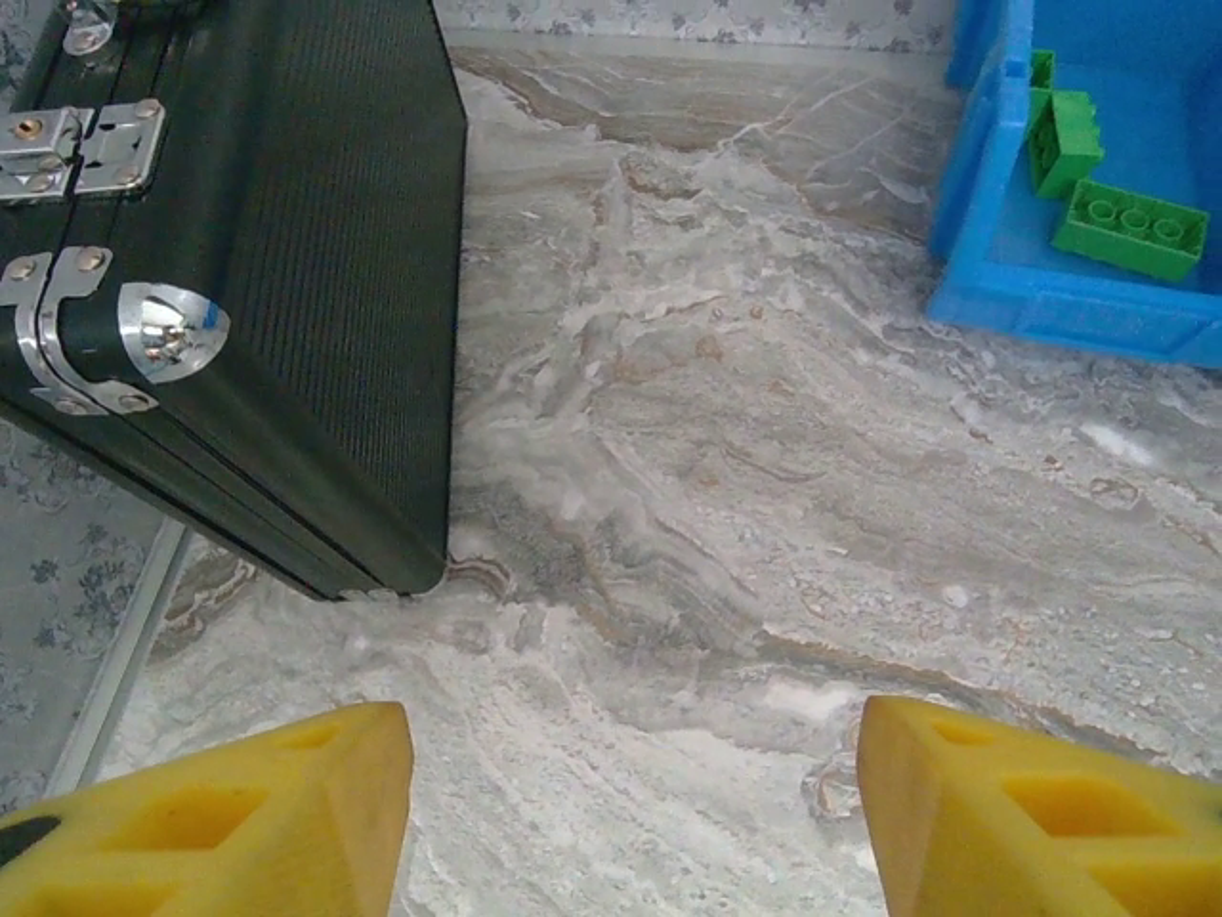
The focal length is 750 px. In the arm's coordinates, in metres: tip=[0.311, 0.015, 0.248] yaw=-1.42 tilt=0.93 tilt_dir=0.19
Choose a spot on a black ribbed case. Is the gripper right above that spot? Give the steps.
Black ribbed case: pixel (306, 287)
Going straight down, the gripper lands at: (659, 814)
Gap right in the picture ≈ -0.094 m
Gap up in the picture ≈ 0.128 m
Picture right, in the arm's axes = (cos(yaw), sin(yaw)) = (cos(-1.42), sin(-1.42)) = (0.150, -0.989)
Picture up, in the arm's axes = (-sin(yaw), cos(yaw)) = (0.989, 0.150)
Move = gap right × picture right + gap up × picture up = -0.094 × (0.150, -0.989) + 0.128 × (0.989, 0.150) = (0.112, 0.112) m
New position = tip + move = (0.311, 0.015) + (0.112, 0.112) = (0.423, 0.127) m
Distance to move = √(0.112² + 0.112²) = 0.158 m
Lined up (within 0.02 m)? 0.158 ≥ 0.02, so no
